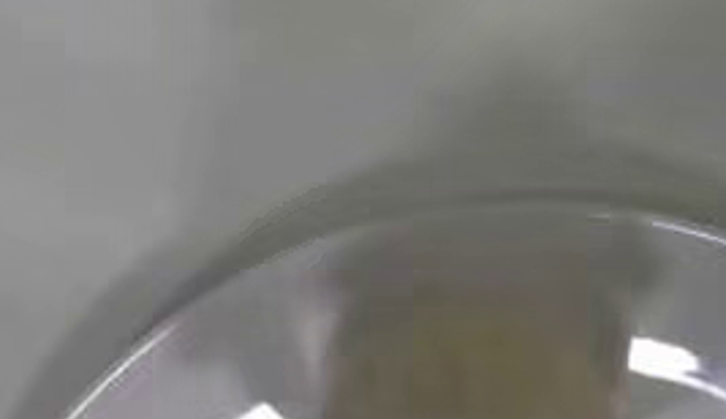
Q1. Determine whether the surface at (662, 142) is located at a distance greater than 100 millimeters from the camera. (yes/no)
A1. Yes

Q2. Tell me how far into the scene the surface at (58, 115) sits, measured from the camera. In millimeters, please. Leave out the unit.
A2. 264

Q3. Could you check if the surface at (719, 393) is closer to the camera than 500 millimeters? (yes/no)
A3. Yes

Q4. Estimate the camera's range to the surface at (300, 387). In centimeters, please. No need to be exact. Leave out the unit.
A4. 23

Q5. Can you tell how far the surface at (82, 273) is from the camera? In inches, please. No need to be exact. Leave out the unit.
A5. 10

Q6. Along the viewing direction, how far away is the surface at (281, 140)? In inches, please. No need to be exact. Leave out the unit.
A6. 10

